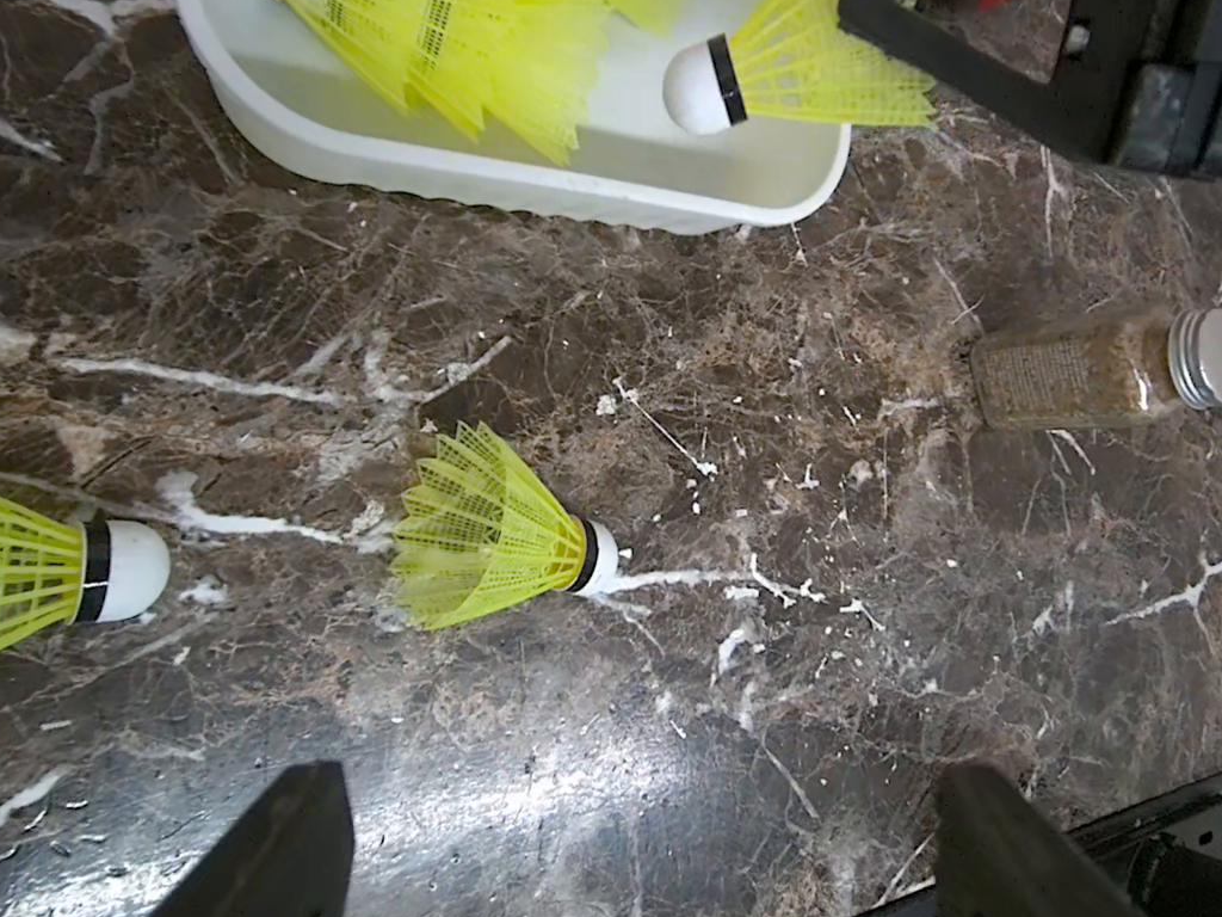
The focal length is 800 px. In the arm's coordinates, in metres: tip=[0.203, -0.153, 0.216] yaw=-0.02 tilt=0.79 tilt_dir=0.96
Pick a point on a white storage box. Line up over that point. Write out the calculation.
White storage box: at (495, 190)
Spot straight below the gripper: (335, 595)
Gap right in the picture ≈ 0.036 m
Gap up in the picture ≈ 0.127 m
Picture right, in the arm's axes = (cos(yaw), sin(yaw)) = (cos(-0.02), sin(-0.02)) = (1.000, -0.020)
Picture up, in the arm's axes = (-sin(yaw), cos(yaw)) = (0.020, 1.000)
Move = gap right × picture right + gap up × picture up = 0.036 × (1.000, -0.020) + 0.127 × (0.020, 1.000) = (0.039, 0.126) m
New position = tip + move = (0.203, -0.153) + (0.039, 0.126) = (0.242, -0.027) m
Length of the move = √(0.039² + 0.126²) = 0.132 m
Lined up before moving (within 0.02 m)? 0.132 ≥ 0.02, so no
